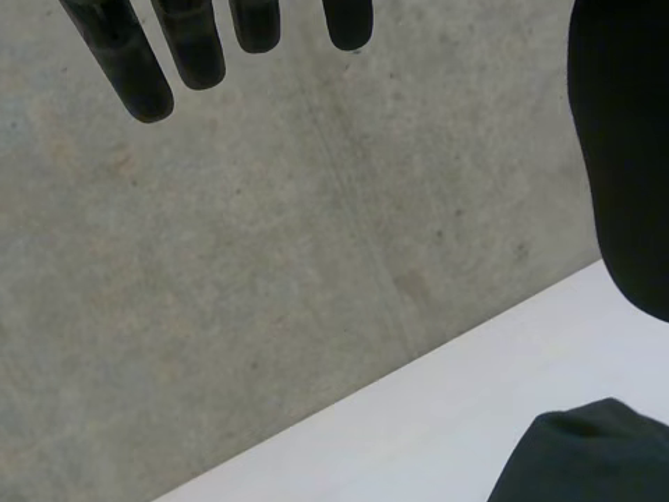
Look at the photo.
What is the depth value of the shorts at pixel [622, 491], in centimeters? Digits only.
38.3
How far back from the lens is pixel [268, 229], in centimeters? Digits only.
71.3
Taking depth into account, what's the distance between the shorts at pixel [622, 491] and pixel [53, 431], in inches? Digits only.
24.4
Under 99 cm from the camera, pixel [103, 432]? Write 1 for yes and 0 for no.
1
